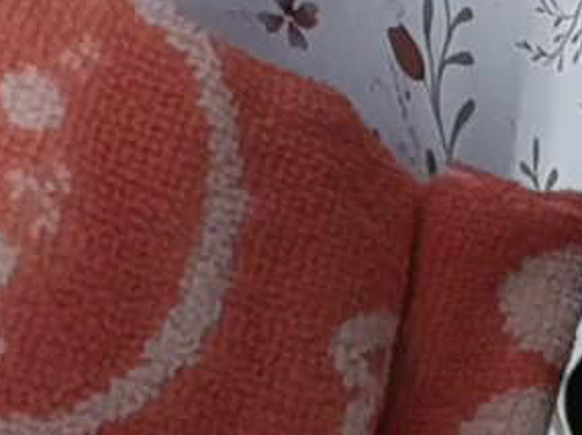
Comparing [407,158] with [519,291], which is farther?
[407,158]

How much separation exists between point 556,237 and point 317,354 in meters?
0.036

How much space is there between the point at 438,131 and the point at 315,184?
0.051 m

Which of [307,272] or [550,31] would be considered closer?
[307,272]

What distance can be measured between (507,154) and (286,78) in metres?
0.070

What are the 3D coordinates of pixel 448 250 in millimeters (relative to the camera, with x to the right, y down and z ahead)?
(21, 4, 90)

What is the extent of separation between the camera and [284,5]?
107 millimetres

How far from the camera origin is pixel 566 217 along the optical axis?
0.090 meters

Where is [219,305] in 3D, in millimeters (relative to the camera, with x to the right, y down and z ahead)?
(-8, 9, 74)

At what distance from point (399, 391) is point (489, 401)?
1.2cm

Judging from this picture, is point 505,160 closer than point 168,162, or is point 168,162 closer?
point 168,162

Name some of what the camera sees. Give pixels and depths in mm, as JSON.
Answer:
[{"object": "towel", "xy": [82, 395], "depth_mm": 66}]

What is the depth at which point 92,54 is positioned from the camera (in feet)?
0.220

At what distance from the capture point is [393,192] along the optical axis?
90mm

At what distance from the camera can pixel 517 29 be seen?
14.6 cm

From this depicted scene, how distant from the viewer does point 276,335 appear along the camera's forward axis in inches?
3.02

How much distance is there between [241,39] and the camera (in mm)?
101

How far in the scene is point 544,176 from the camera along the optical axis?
0.142 metres
